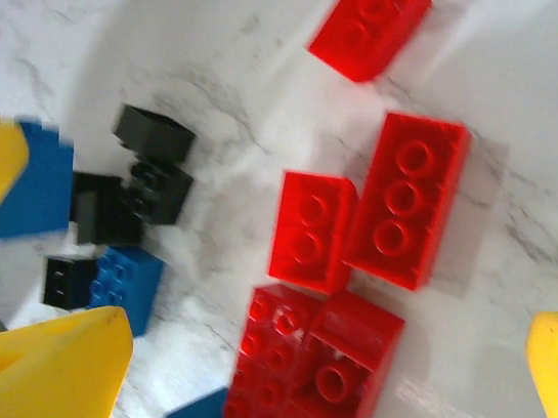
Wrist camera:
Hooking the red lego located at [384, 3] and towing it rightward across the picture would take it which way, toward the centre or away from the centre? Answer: Away from the centre.
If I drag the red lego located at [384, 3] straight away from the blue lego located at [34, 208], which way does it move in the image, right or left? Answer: Right.
